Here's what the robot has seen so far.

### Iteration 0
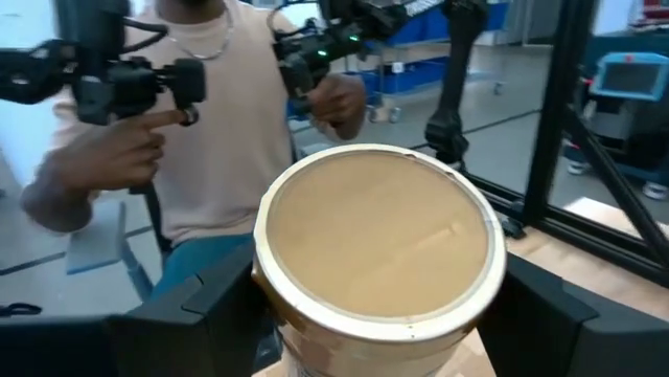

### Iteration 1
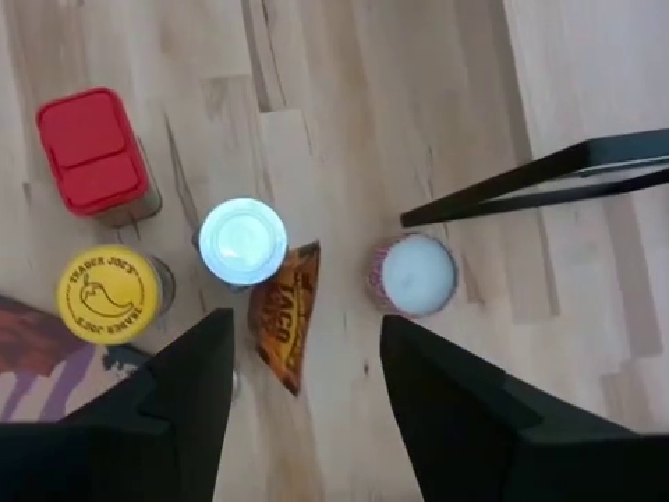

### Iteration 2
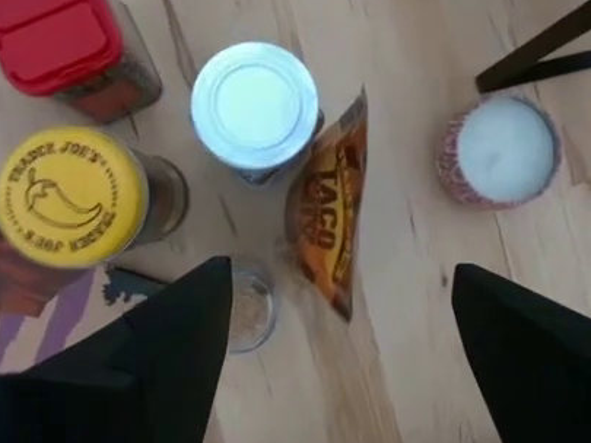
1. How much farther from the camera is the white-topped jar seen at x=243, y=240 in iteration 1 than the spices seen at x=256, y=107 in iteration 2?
6.4 cm
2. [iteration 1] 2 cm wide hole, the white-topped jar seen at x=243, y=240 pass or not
nope
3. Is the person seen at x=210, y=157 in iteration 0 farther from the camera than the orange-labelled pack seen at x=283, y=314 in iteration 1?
yep
